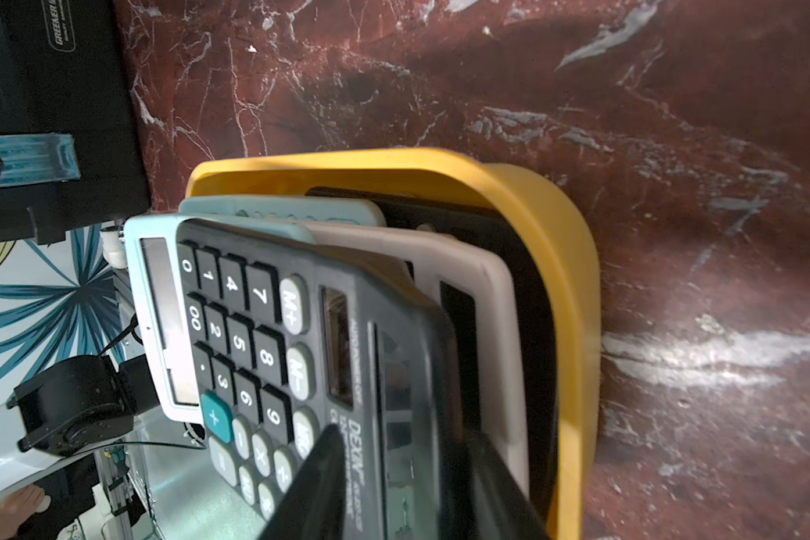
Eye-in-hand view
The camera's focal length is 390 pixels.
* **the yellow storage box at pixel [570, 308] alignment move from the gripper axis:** right 0.042 m, up 0.028 m
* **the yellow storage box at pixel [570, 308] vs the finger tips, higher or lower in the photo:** higher
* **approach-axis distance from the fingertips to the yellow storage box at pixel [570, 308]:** 0.017 m
